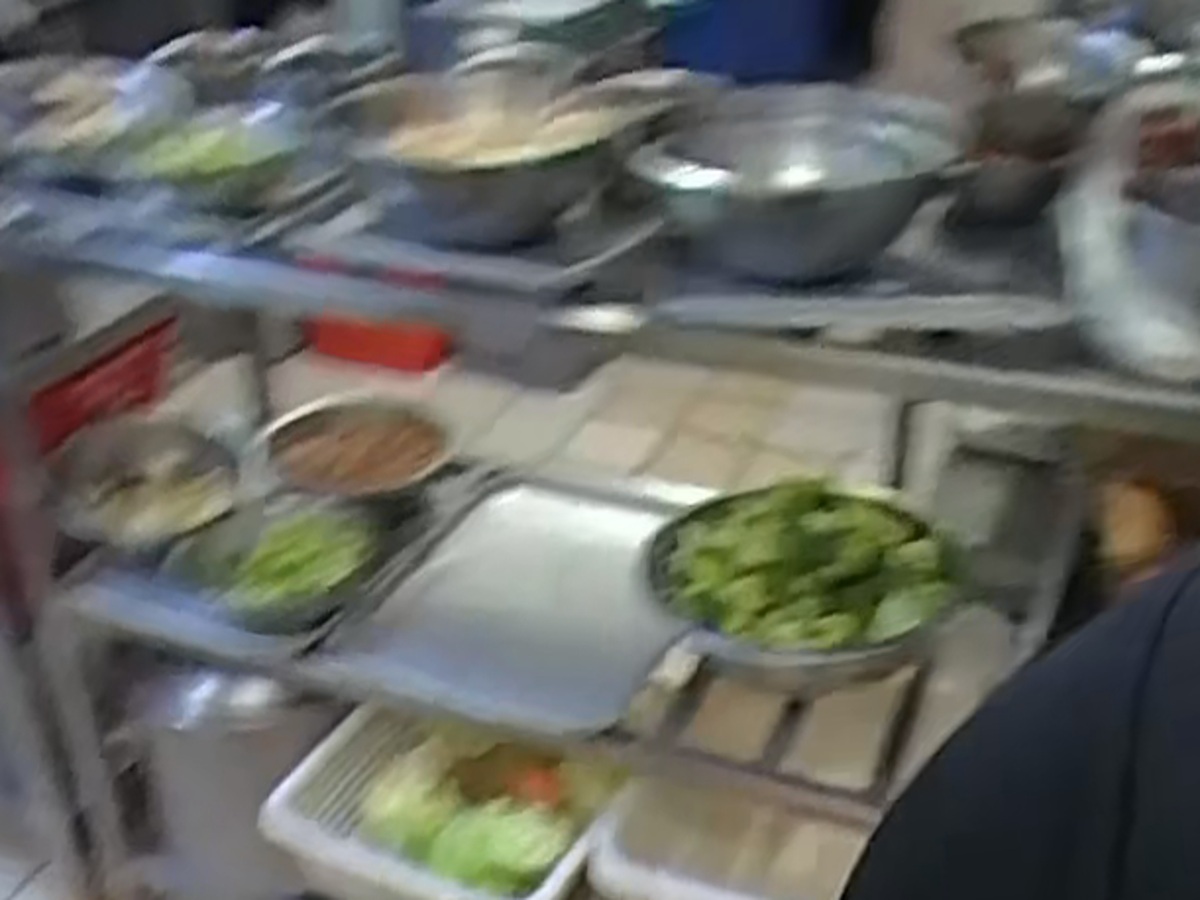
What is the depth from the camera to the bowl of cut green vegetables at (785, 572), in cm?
134.9
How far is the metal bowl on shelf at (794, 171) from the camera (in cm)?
118.1
